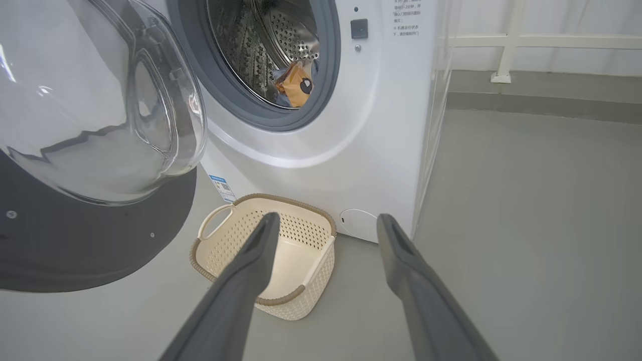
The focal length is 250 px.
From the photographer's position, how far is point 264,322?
1.565ft

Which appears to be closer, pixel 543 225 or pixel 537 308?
pixel 537 308

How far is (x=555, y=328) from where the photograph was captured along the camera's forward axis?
371 millimetres

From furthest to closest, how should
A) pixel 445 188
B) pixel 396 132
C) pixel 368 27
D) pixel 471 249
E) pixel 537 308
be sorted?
pixel 445 188 → pixel 471 249 → pixel 537 308 → pixel 396 132 → pixel 368 27

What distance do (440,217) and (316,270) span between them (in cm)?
34.3

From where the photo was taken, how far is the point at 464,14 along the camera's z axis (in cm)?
81.3

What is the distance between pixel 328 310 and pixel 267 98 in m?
0.454

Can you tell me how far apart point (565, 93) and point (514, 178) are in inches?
16.93

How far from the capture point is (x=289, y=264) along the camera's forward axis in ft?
1.892

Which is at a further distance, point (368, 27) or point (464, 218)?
point (464, 218)

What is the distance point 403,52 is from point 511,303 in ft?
1.487

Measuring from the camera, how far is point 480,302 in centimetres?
42.6

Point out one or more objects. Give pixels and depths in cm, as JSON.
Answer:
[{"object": "drum", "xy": [261, 44], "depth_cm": 59.5}]

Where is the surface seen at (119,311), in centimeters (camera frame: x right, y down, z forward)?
(-45.7, 30.2, 54.9)

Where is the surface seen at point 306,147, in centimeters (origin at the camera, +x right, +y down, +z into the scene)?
(-2.3, -6.2, 46.8)

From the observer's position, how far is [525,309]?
1.315 feet

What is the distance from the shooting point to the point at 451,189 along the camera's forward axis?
2.083ft

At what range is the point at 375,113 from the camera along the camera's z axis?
341mm
